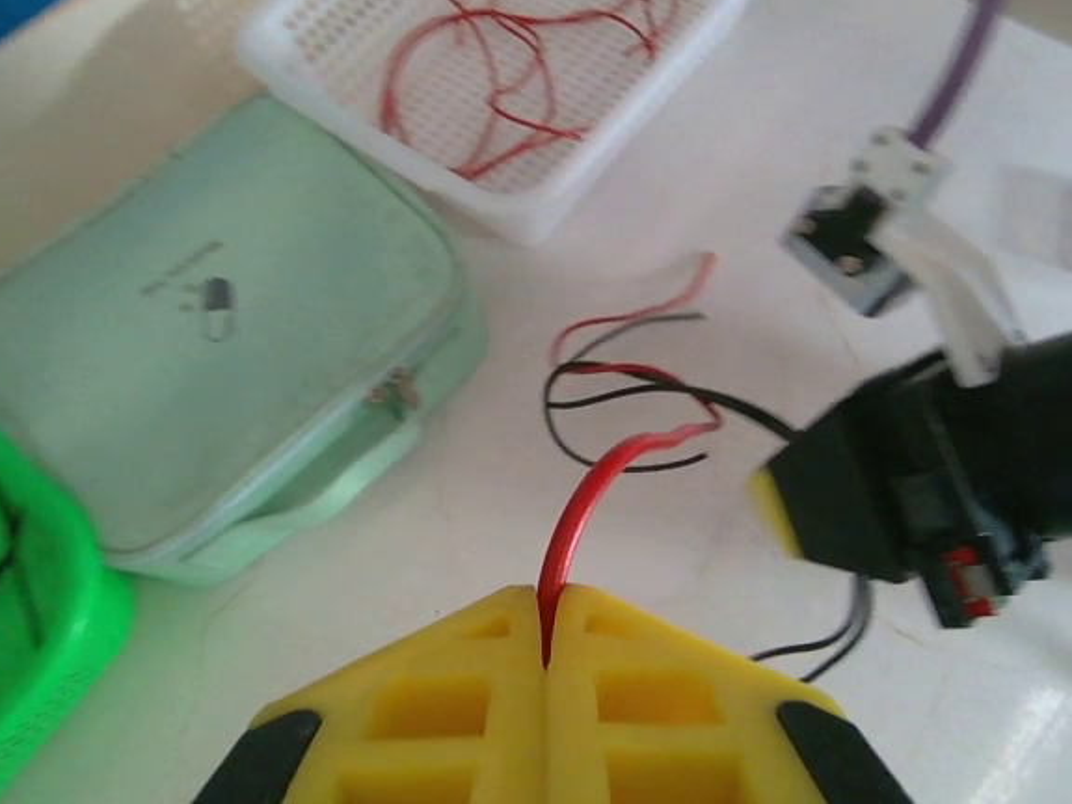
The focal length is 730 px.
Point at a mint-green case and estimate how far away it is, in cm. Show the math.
Location: (227, 348)
Edges: (56, 476), (427, 208)
Size in the image = sqrt((427 - 56)**2 + (476 - 208)**2) = 458 px
Real size ~ 24.2 cm
Distance = focal length * real size / size in the image = 730 * 24.2 / 458 = 38.6 cm
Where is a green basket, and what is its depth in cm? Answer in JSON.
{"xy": [34, 613], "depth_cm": 43.4}
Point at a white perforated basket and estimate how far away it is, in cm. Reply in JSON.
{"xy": [322, 40], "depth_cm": 52.7}
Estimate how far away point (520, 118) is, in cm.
54.9
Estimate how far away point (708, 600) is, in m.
0.40
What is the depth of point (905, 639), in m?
0.39
